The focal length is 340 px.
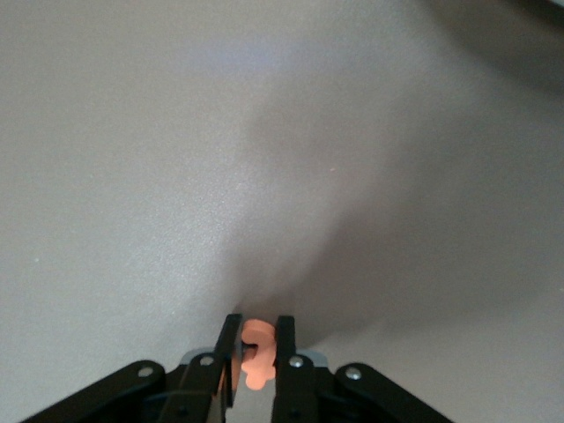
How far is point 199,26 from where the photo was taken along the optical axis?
0.142 metres

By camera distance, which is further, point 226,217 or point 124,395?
point 226,217

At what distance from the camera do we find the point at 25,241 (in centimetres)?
16.6

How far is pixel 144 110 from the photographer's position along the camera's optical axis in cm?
15.0

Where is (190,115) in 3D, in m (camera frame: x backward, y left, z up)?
(-0.148, 0.041, 0.042)

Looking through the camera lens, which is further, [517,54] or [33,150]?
[33,150]

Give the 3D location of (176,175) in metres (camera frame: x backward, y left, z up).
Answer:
(-0.152, 0.048, 0.017)

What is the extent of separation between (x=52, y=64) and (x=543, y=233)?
0.223 meters

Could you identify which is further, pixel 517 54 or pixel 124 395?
pixel 517 54

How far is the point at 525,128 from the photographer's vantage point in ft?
0.435

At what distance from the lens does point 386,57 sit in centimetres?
13.5

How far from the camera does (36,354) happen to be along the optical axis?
0.574ft

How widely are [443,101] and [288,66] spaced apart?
0.064 metres

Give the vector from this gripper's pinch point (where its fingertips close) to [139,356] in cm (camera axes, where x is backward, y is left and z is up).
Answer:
(-0.4, 6.1, -1.2)

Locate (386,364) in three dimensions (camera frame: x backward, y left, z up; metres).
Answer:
(-0.154, -0.046, -0.069)

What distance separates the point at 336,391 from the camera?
0.356 ft

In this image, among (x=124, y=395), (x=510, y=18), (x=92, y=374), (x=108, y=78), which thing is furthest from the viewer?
(x=92, y=374)

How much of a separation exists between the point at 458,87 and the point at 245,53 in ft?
0.285

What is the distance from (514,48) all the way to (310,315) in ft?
0.443

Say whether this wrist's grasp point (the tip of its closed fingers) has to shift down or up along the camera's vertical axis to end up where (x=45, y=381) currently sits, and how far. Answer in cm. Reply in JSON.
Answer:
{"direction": "down", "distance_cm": 2.8}

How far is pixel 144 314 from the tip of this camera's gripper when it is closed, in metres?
0.058

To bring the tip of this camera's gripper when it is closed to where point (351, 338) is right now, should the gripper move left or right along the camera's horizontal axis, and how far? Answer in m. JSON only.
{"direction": "right", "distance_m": 0.041}

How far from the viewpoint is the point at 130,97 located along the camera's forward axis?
0.150 metres

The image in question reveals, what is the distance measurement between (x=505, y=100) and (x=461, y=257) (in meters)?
0.065

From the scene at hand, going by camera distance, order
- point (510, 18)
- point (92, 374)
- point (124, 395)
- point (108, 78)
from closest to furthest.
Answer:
point (124, 395), point (510, 18), point (108, 78), point (92, 374)

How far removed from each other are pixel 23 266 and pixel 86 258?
0.116 ft

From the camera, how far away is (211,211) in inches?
6.02
